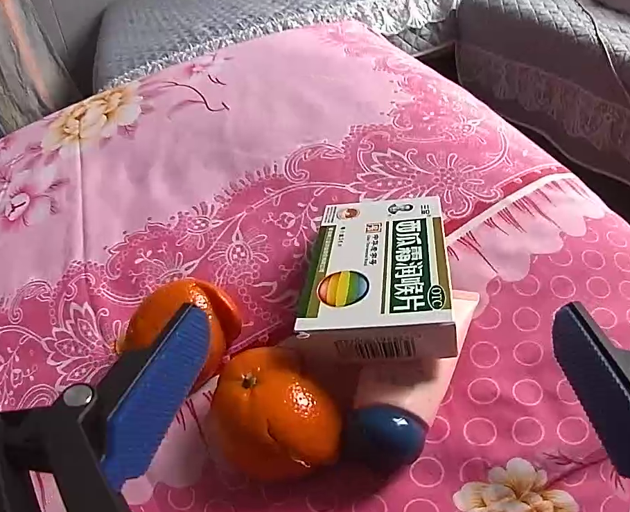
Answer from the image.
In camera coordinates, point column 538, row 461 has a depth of 14.9 centimetres.
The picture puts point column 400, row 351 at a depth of 16.8 centimetres.
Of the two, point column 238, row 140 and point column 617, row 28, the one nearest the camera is point column 238, row 140.
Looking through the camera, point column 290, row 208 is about 27.8 centimetres away.
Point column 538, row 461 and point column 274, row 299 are 15.9 centimetres apart.
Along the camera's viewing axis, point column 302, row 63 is 40.2 centimetres out.
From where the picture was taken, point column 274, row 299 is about 23.8 centimetres away.
